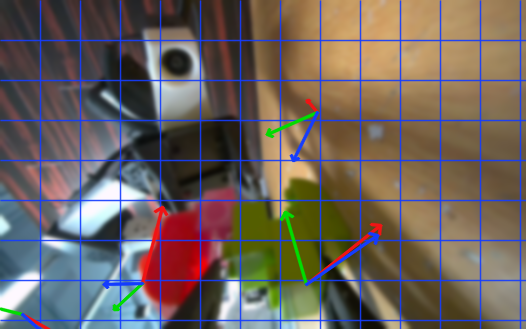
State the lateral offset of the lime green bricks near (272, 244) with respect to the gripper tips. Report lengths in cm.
right: 0.3

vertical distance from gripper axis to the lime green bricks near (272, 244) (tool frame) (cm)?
up: 2.1

